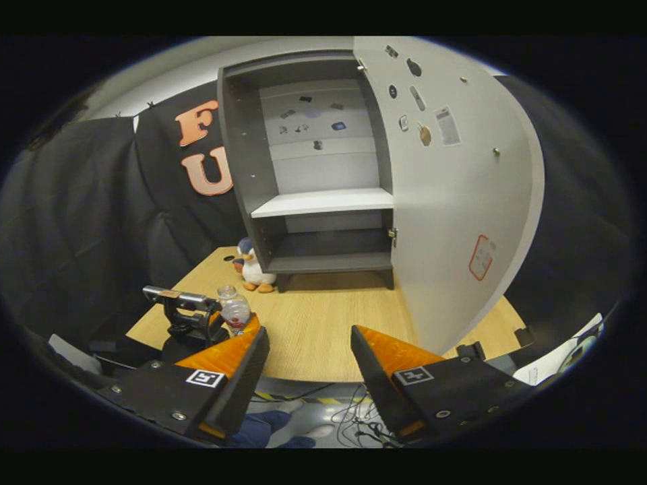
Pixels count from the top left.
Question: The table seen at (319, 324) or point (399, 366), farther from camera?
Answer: the table seen at (319, 324)

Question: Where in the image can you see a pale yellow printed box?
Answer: pale yellow printed box not visible

